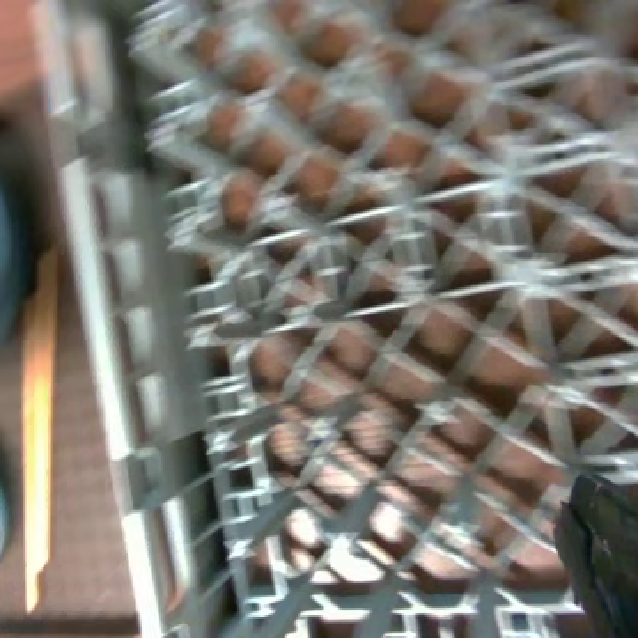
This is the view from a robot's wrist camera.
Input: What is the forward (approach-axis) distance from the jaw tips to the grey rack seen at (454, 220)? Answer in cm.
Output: Something like 24.5 centimetres.
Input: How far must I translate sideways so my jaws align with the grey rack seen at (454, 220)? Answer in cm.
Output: Estimate: 10.2 centimetres to the right.
